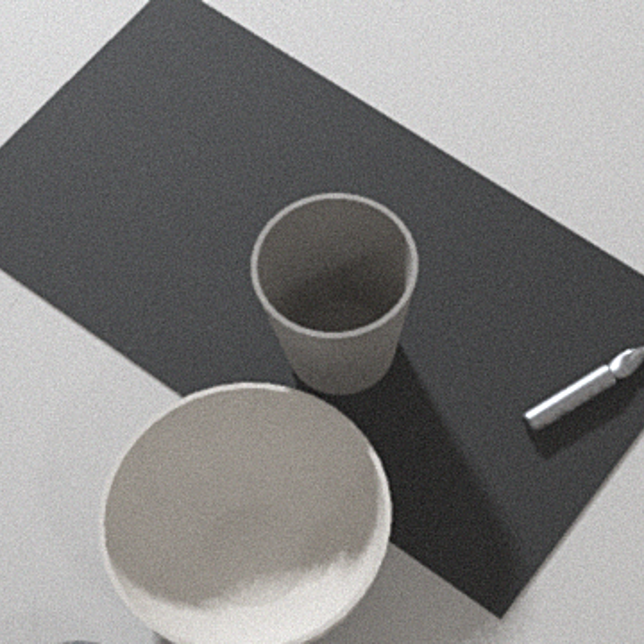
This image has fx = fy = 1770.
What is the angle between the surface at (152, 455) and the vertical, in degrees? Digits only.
19

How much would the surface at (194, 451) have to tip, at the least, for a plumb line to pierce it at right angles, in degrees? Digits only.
58

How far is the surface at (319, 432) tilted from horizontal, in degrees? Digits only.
69

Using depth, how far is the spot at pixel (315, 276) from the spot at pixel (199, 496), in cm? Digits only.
14

